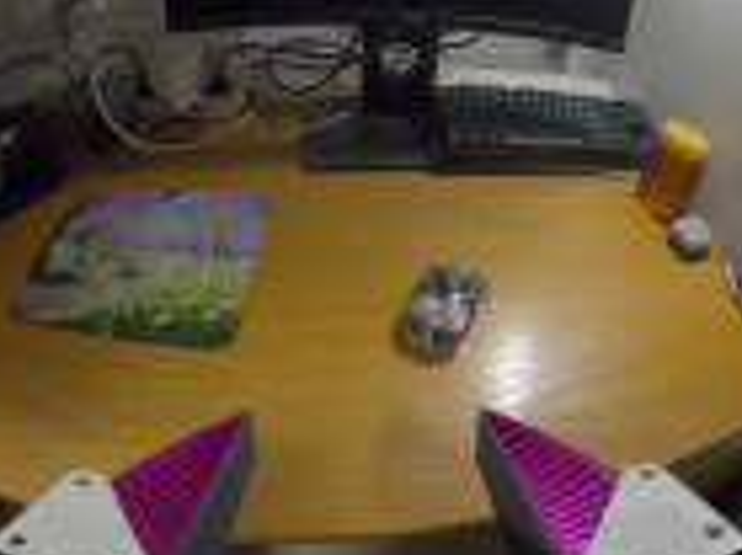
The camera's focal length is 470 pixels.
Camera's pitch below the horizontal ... 47°
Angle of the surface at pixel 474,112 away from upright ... 76°
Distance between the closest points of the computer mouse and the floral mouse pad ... 5.5 in
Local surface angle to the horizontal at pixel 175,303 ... 2°
